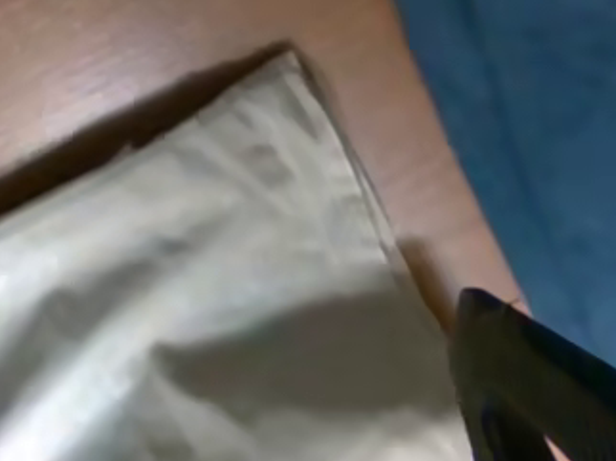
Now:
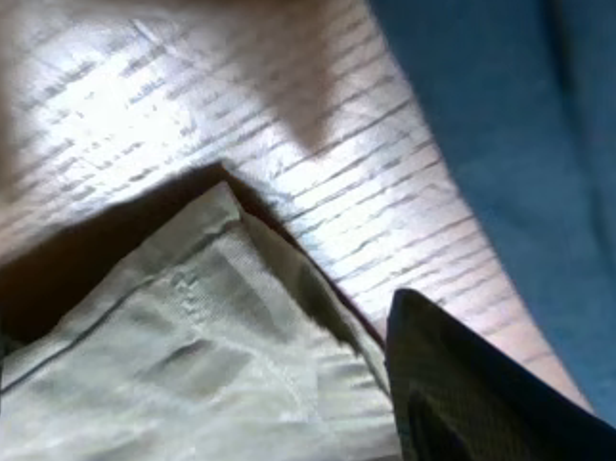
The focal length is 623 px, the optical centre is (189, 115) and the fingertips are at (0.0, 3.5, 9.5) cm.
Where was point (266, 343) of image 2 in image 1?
[308, 144]
